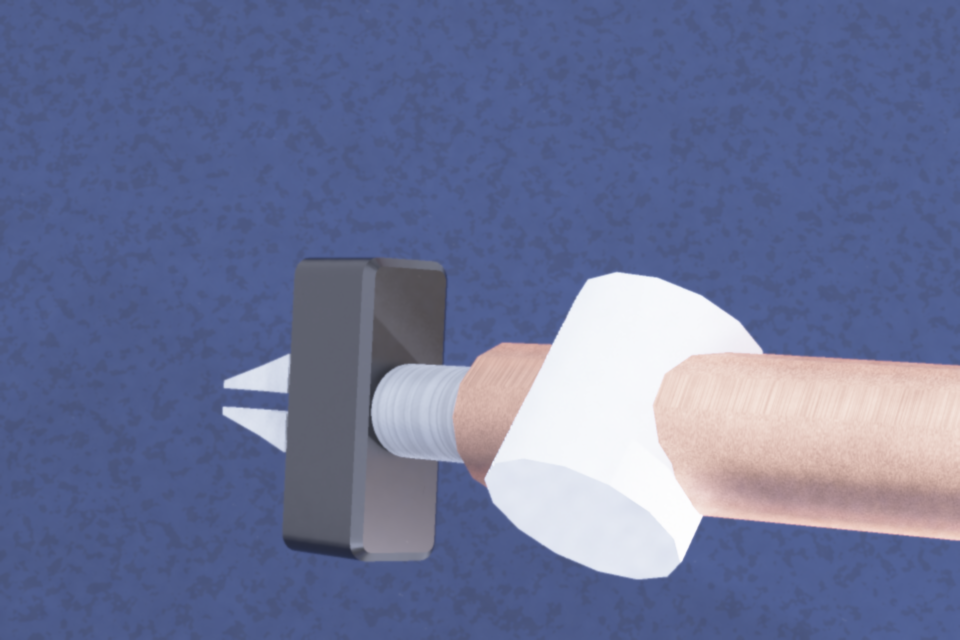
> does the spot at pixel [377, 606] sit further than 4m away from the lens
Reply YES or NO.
NO
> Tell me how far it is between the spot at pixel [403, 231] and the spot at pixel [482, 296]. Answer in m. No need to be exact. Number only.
0.1
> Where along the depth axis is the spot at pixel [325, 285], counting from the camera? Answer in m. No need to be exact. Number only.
1.2
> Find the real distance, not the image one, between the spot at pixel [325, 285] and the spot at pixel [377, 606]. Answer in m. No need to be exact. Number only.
1.2
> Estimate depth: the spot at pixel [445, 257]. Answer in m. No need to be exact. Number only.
2.5
